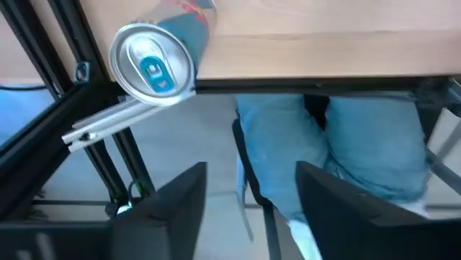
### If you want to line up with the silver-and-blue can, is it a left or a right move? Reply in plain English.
Relative to the gripper, the silver-and-blue can is on the left.

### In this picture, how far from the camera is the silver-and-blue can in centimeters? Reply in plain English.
In this image, the depth of the silver-and-blue can is roughly 12 centimeters.

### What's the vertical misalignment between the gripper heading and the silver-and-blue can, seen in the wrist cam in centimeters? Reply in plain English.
The gripper's vertical error to the silver-and-blue can, expressed in its own frame, is 6 centimeters up.

